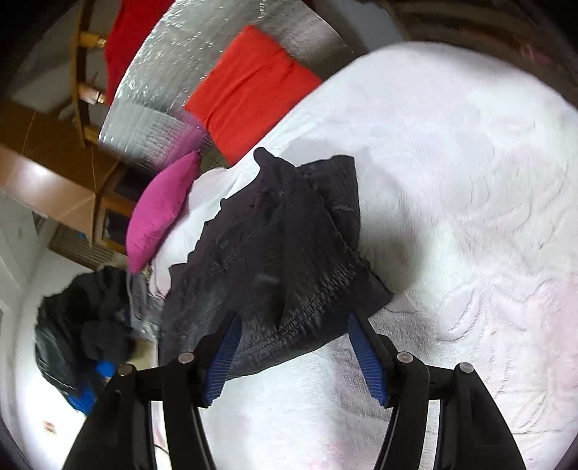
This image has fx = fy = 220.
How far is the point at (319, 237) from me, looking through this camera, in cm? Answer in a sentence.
The point at (319, 237) has a depth from the camera of 17.4 centimeters.
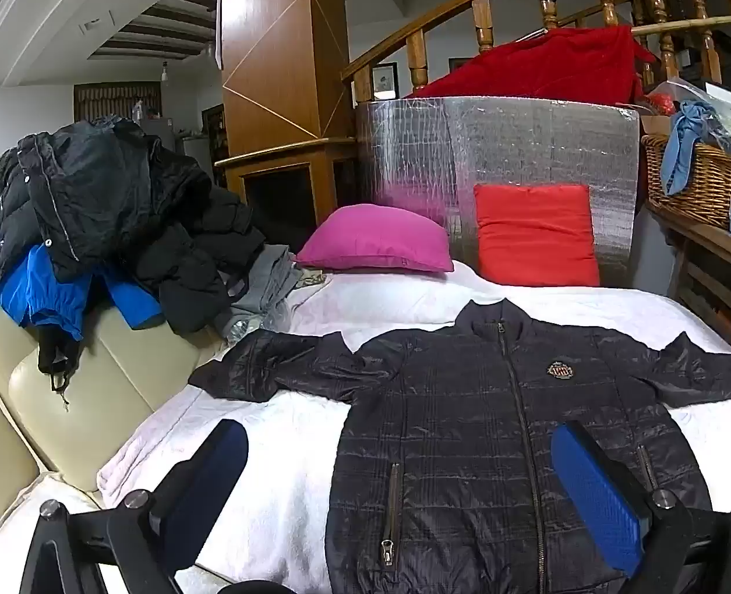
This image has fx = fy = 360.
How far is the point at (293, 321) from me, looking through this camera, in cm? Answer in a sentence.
The point at (293, 321) has a depth from the camera of 92.9 centimeters.
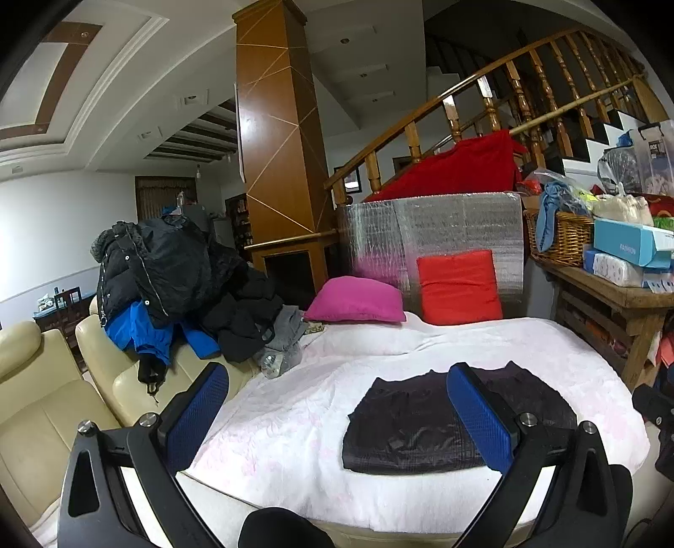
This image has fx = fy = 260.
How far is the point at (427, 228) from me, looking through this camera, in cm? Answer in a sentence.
The point at (427, 228) has a depth from the camera of 125.8 centimeters.
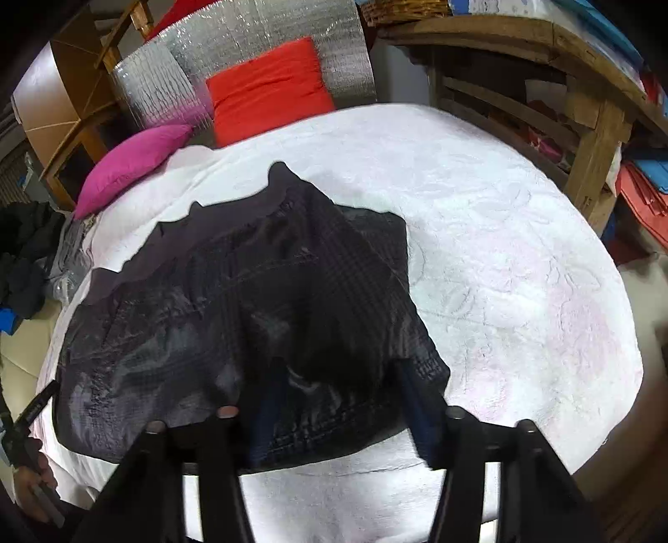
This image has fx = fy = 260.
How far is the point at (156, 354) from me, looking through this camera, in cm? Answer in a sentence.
The point at (156, 354) has a depth from the camera of 15.7 centimeters.
